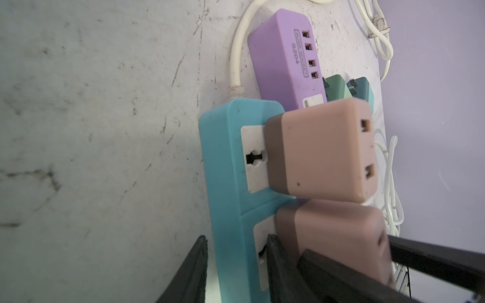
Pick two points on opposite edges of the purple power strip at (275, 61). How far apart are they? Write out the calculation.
Real span ~ 5.6 cm
Opposite edges: (253, 66), (316, 53)
Span in the image = sqrt((316 - 253)**2 + (66 - 53)**2) = 64 px
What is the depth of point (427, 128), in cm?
40.1
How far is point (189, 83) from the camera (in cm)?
10.6
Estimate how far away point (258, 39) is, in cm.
13.1
